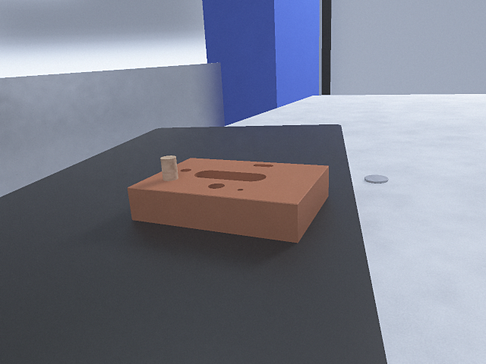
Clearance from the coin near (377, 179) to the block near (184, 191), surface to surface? approx. 5.2 centimetres
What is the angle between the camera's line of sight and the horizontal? approx. 17°
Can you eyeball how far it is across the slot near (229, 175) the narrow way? approx. 2.1 centimetres
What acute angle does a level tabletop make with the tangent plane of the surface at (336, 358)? approx. 0°
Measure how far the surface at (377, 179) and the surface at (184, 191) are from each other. approx. 18.0 centimetres
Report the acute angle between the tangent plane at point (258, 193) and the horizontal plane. approx. 0°
